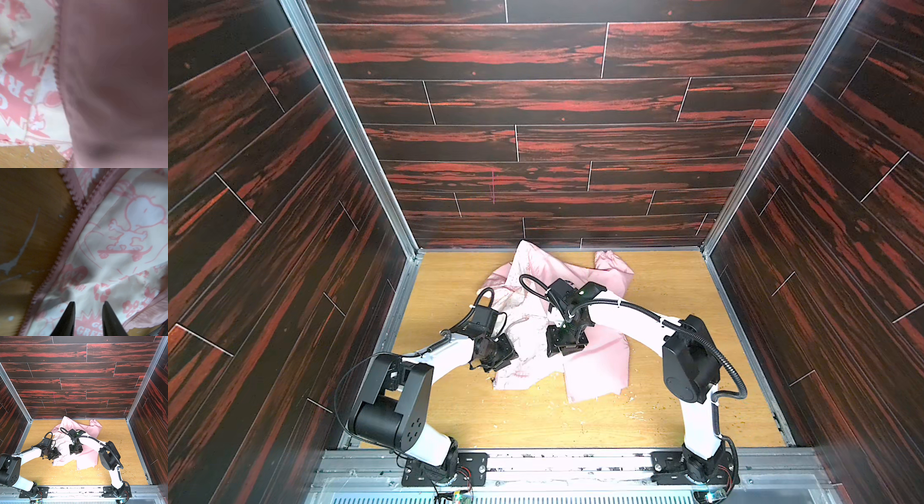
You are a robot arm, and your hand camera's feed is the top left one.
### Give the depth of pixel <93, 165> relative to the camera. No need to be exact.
0.13 m.

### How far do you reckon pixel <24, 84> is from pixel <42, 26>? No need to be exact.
0.03 m.

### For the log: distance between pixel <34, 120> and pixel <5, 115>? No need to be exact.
0.02 m.

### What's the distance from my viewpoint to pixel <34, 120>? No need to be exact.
0.13 m.

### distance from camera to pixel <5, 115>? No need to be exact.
0.13 m.

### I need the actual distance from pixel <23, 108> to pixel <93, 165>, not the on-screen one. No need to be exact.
0.05 m.

